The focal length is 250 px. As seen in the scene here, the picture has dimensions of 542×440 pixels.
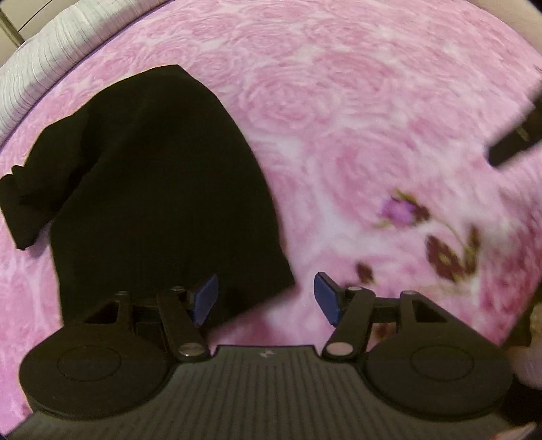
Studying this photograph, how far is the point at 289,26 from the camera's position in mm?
314

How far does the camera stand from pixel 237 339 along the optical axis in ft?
0.617

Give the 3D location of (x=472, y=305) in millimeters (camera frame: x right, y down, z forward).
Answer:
(181, 77, 161)

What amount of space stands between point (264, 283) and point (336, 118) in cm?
17.4

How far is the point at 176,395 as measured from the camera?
0.144ft

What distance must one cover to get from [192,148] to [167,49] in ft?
0.895

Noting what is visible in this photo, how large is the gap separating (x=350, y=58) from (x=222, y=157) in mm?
218

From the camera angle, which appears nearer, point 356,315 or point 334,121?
point 356,315

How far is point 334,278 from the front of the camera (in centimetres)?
19.2

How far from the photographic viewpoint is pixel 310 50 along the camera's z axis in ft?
0.929

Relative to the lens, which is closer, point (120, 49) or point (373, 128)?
point (373, 128)

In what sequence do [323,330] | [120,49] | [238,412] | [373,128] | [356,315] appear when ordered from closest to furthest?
1. [238,412]
2. [356,315]
3. [323,330]
4. [373,128]
5. [120,49]

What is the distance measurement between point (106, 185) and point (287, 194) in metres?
0.186

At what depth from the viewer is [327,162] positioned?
0.225 m

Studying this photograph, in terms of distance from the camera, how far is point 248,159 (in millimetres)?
225

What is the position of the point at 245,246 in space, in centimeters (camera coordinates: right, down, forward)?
(-1.9, 2.2, 20.2)

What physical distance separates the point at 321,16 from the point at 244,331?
46.2 cm

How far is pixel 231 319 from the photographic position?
188 millimetres

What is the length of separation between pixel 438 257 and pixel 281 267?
5.36 inches

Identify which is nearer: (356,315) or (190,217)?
(356,315)

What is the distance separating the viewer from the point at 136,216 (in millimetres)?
214

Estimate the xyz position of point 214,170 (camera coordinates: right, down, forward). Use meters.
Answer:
(-0.048, -0.044, 0.222)

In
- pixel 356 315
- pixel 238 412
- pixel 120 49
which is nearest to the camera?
pixel 238 412
